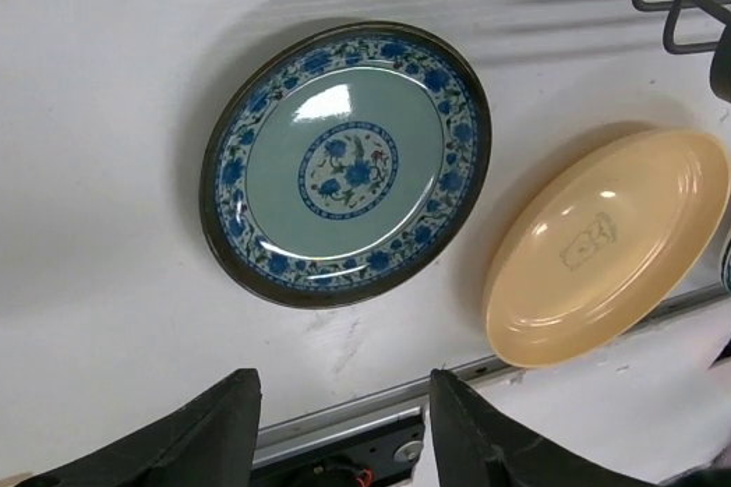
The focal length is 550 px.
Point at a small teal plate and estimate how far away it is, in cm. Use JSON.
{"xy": [348, 158], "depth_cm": 26.8}
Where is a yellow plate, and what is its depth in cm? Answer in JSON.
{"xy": [620, 228], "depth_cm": 39.4}
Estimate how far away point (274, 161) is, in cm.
25.3
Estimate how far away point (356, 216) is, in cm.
29.4
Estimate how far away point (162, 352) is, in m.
0.310
